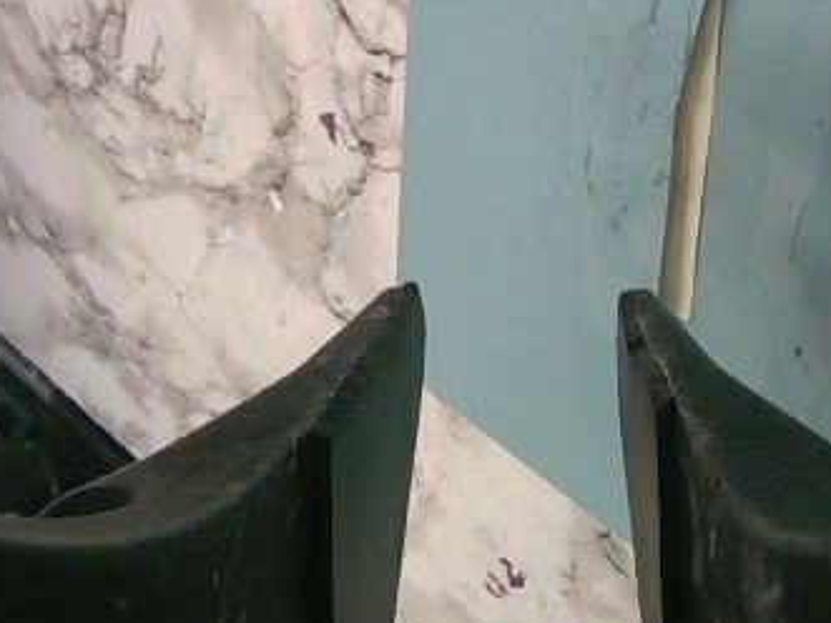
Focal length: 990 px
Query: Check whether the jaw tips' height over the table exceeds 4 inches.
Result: No
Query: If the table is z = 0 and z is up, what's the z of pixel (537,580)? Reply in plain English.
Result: Its height is 0.0 inches.
